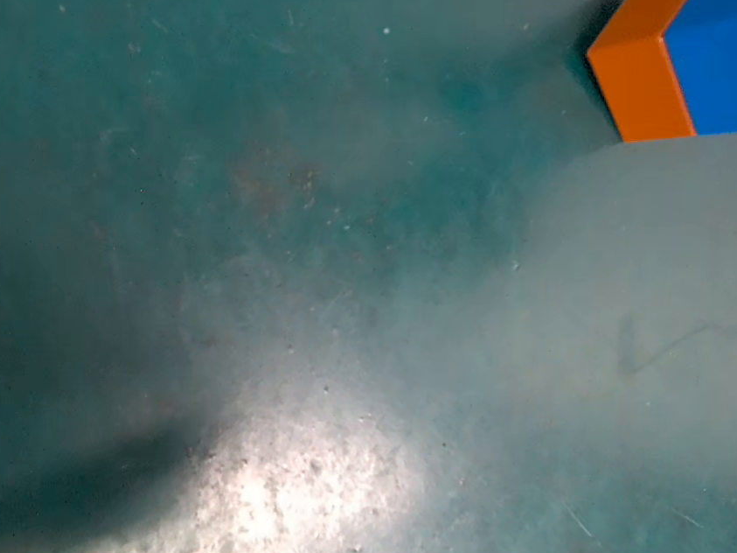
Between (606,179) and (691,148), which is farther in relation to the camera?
(691,148)

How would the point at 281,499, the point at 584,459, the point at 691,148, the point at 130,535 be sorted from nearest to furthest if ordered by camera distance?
1. the point at 130,535
2. the point at 281,499
3. the point at 584,459
4. the point at 691,148

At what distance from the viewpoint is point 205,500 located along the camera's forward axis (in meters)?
0.127

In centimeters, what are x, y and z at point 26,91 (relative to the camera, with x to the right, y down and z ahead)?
(-6.7, -3.4, 10.6)

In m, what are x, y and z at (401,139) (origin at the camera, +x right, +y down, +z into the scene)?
(0.006, -0.031, 0.157)

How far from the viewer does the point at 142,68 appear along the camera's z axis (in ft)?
0.392

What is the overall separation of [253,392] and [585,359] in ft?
0.352

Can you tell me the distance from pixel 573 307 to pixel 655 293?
0.035 metres

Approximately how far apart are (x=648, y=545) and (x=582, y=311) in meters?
0.080

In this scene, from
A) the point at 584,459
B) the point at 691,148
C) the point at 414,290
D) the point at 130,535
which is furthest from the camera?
the point at 691,148

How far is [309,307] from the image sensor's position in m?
0.142

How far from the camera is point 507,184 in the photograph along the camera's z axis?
17.7 cm

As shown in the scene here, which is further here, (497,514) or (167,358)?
(497,514)

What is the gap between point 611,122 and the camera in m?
0.198

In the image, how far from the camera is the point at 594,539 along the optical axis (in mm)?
199

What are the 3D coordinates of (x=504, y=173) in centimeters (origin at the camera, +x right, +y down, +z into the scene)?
(3.3, -2.5, 17.6)

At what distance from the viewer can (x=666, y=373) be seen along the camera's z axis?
21.6 centimetres

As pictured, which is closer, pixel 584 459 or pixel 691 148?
pixel 584 459

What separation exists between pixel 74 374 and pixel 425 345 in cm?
9.0

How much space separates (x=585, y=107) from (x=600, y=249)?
0.038m

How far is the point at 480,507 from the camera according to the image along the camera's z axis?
6.82 inches

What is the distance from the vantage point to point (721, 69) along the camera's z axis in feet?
0.545

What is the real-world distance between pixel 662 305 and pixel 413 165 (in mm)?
102
